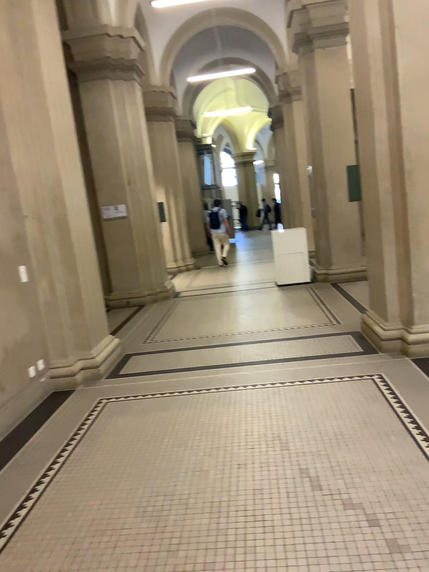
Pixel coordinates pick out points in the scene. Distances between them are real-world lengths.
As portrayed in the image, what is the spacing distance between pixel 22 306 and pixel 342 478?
9.69 feet

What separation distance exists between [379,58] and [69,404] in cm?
404

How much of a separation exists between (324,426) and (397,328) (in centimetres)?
168

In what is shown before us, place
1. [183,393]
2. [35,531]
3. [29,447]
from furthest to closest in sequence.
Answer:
[183,393], [29,447], [35,531]

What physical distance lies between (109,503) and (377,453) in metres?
1.56

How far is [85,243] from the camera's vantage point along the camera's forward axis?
479cm

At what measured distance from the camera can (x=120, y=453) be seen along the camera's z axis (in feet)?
10.4

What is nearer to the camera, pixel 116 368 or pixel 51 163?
pixel 51 163

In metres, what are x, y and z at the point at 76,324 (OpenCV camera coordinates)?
(-1.38, 0.44, 4.79)

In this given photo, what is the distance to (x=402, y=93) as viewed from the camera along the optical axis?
13.3 feet

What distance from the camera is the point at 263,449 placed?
3.01 meters

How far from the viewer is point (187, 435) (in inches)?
130

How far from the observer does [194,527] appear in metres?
2.35

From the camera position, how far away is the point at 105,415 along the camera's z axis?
3.83m

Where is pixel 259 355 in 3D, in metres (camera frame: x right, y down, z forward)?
(0.46, 0.77, 4.84)

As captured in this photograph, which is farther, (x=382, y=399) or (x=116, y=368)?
(x=116, y=368)

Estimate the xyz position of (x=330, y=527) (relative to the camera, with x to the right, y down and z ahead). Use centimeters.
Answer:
(55, 116, 224)

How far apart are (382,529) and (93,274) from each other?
3556 millimetres

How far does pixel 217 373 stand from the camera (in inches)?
177

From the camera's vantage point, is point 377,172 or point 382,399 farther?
point 377,172

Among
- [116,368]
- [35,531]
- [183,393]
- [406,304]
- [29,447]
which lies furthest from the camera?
[116,368]

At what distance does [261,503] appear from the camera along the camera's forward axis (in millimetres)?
2477

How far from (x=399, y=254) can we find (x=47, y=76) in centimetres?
374
